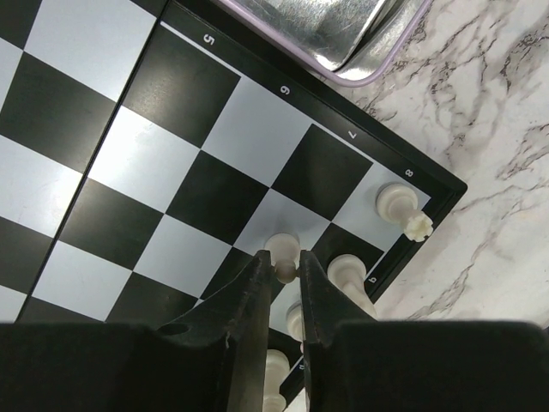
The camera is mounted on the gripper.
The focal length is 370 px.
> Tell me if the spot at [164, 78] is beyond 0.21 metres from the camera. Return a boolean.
False
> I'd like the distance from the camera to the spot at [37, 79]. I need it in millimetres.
133 millimetres
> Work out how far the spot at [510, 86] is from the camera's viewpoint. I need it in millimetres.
159 millimetres
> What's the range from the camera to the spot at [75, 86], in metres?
0.135 metres
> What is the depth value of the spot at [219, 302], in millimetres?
92 millimetres
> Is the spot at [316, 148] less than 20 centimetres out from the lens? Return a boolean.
True
